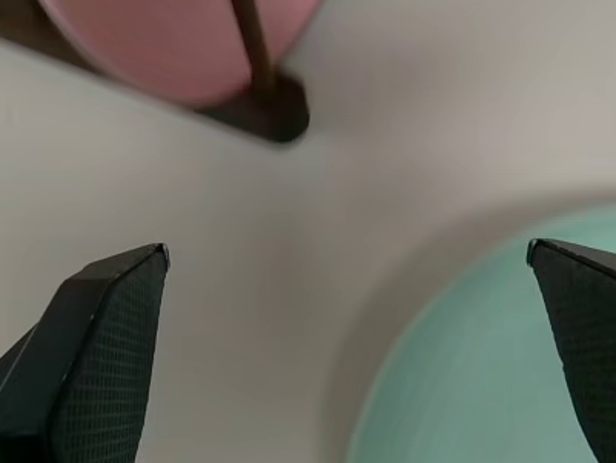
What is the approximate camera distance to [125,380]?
0.261 feet

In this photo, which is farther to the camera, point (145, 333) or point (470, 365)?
point (470, 365)

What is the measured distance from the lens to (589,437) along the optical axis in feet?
0.291

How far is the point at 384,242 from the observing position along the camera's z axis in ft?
0.676

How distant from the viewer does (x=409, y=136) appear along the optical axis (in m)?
0.219

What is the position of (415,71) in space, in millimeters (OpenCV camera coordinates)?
(40, -60, 227)

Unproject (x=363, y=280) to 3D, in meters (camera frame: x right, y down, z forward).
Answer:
(0.018, 0.016, 0.203)

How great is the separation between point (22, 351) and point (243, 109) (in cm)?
16.5

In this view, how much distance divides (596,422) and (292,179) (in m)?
0.146

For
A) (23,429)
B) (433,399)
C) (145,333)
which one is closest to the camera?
(23,429)

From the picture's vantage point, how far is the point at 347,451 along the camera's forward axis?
0.189 meters

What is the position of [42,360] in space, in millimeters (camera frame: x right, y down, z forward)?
(-29, 14, 66)

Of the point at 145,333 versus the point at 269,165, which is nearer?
the point at 145,333

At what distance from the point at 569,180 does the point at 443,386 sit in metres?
0.081

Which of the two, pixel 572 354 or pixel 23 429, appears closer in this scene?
pixel 23 429

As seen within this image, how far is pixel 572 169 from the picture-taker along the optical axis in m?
0.208

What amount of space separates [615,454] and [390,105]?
6.33 inches

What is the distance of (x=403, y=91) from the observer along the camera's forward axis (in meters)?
0.225

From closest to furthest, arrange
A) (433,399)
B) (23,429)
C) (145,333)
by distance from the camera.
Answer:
(23,429) → (145,333) → (433,399)

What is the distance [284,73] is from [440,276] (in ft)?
0.314

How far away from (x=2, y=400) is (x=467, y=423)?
15.5cm

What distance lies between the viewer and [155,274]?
0.324 ft

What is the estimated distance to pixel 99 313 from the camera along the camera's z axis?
0.073 m
